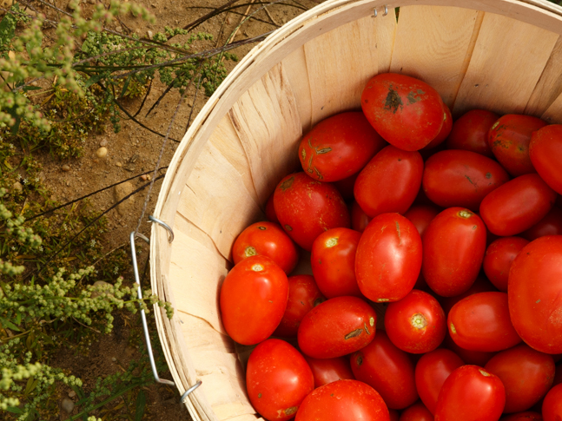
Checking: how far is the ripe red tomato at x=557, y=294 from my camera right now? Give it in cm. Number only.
58

